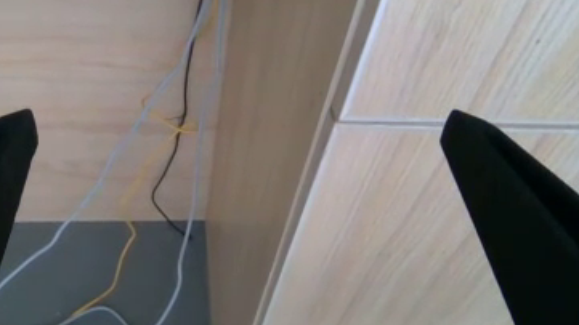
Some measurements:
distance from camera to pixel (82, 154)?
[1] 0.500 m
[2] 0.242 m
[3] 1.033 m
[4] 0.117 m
3
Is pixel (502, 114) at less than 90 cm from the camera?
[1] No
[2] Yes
2
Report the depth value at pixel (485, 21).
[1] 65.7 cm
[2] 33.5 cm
2
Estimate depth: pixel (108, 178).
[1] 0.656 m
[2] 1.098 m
2
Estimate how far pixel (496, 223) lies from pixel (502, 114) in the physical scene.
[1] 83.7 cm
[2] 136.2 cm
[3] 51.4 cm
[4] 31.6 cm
4
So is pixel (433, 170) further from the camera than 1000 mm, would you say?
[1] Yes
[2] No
2
